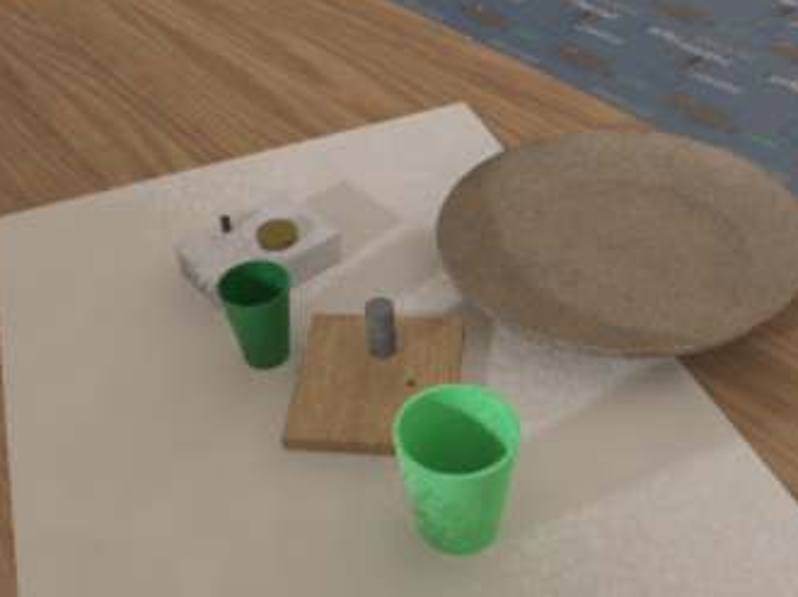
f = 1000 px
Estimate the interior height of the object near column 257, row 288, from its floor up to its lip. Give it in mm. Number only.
59
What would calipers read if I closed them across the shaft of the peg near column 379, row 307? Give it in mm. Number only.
20
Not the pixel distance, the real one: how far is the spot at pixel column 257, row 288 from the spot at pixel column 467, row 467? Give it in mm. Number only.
202
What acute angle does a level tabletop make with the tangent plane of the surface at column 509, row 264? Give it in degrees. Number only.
0
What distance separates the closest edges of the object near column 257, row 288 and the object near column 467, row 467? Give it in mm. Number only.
138
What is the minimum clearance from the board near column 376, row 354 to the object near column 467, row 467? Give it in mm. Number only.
22
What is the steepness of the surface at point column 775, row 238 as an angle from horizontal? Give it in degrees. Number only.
25
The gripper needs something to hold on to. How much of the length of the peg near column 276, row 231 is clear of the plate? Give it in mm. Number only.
8
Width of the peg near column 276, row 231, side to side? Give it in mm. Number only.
31
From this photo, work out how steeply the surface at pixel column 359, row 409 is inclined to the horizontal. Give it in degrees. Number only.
0
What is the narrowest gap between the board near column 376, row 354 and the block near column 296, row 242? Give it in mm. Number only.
45
